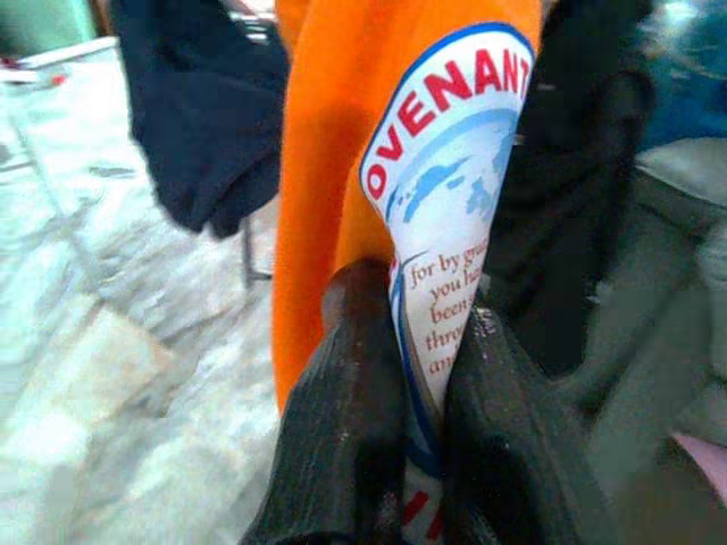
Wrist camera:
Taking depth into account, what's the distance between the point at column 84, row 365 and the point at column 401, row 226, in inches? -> 43.7
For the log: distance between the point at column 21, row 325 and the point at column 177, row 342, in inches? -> 13.8
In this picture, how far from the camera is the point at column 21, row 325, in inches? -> 40.7
